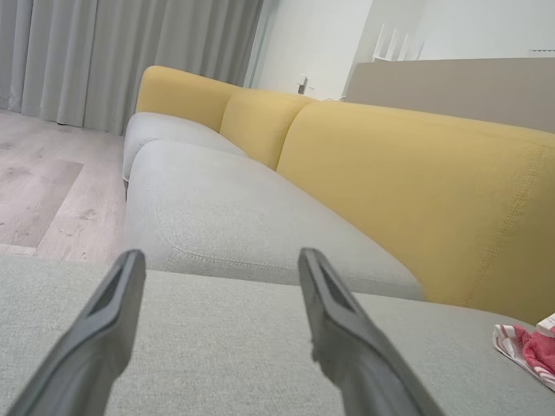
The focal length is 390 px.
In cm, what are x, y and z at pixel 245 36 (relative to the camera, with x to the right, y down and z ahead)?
(-29.3, -154.1, 355.8)

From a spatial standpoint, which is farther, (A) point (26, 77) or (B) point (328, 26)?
(A) point (26, 77)

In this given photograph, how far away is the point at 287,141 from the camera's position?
1.728 meters

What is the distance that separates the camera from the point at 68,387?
0.059 m

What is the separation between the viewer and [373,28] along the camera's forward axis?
75.63 inches

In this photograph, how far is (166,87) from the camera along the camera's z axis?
2.655 meters

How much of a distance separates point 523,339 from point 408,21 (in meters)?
1.834

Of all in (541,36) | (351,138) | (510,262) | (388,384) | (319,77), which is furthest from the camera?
(319,77)

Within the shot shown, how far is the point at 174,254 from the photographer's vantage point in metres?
0.612

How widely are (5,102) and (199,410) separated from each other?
372.1 centimetres

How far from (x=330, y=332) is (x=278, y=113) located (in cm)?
181.6

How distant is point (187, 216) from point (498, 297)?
617 mm

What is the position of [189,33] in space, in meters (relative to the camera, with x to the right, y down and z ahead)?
(-0.762, -1.524, 3.379)

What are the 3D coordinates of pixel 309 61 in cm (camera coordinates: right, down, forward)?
(18.0, -87.0, 241.3)

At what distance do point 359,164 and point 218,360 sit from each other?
0.973 m

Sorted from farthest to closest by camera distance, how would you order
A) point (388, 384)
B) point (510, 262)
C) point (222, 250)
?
point (510, 262) > point (222, 250) > point (388, 384)

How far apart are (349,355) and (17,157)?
232.2 centimetres

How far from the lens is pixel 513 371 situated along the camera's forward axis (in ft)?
1.452

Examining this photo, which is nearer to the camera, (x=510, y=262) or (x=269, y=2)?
(x=510, y=262)

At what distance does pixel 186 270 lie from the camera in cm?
60.6

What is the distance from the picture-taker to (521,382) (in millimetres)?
423

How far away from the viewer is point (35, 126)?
8.943 ft

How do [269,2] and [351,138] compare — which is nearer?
[351,138]
